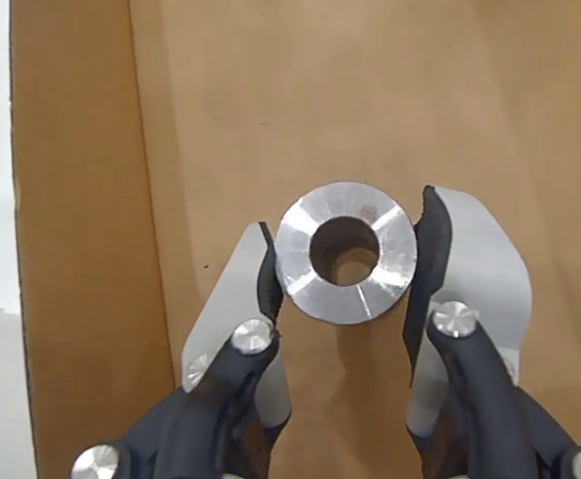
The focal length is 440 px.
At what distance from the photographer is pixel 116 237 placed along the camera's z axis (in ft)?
0.567

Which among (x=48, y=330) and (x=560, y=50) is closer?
(x=48, y=330)

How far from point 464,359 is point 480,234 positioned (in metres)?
0.034

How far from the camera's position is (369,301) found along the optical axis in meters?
0.108

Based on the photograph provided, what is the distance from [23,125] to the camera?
14.5 cm

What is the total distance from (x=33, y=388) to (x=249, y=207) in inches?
3.74

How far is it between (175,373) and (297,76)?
0.439 feet

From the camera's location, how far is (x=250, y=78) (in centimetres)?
19.7

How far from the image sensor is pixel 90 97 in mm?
177

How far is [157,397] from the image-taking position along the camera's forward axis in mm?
173

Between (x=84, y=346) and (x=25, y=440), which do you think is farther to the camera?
(x=25, y=440)

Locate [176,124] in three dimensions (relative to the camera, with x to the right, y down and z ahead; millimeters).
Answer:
(-51, -51, 203)

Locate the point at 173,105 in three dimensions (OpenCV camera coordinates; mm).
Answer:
(-53, -60, 205)

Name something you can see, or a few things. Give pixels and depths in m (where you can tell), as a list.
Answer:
- metal ring (390,279)
- cardboard box (69,145): 0.161 m

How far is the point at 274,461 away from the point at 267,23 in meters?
0.185

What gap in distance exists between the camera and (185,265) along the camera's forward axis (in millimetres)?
191

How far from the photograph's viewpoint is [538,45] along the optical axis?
163 millimetres

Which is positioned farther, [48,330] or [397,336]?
[397,336]
